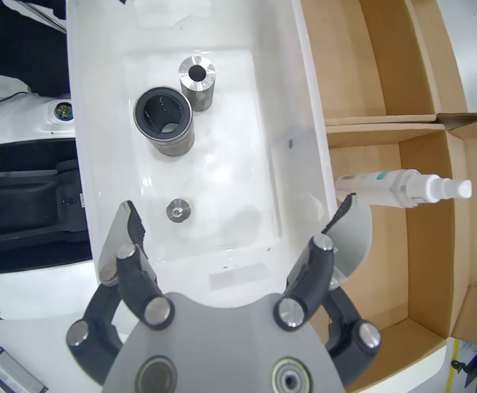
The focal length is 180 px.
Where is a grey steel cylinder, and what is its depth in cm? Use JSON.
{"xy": [196, 84], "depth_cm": 18.1}
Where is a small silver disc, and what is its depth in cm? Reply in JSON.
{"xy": [179, 210], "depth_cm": 18.7}
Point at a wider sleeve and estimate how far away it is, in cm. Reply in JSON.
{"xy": [163, 124], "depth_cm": 21.3}
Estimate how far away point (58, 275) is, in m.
0.419
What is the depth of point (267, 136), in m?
0.241
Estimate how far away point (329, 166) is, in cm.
15.0
